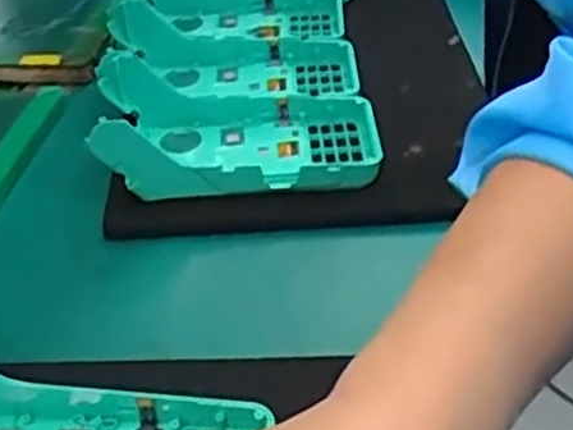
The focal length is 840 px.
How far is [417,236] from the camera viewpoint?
489 mm

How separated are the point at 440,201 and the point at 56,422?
0.811ft

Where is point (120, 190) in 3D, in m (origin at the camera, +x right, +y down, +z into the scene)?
(-0.099, -0.015, 0.502)

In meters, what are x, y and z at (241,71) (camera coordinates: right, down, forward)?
(-0.033, -0.103, 0.601)

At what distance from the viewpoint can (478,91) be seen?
59.5 cm

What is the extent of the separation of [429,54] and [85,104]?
251 millimetres

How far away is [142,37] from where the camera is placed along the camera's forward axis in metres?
0.596

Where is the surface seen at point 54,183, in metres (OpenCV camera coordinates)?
(-0.149, -0.020, 0.533)

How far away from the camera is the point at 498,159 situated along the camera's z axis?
359 millimetres

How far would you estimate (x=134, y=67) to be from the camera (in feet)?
1.721

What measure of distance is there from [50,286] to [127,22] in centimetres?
21.3

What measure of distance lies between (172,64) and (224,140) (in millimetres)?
93

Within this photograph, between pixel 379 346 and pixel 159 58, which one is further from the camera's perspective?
pixel 159 58

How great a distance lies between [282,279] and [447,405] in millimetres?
218

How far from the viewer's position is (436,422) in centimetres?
26.5

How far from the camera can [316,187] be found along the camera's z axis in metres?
0.502

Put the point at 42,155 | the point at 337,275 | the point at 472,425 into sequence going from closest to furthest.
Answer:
1. the point at 472,425
2. the point at 337,275
3. the point at 42,155

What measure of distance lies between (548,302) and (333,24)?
41.1 cm

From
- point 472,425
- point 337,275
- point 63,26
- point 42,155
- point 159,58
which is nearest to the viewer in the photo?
point 472,425

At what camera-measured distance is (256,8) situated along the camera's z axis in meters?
0.665

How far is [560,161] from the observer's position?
32.7cm

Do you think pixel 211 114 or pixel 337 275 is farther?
pixel 211 114
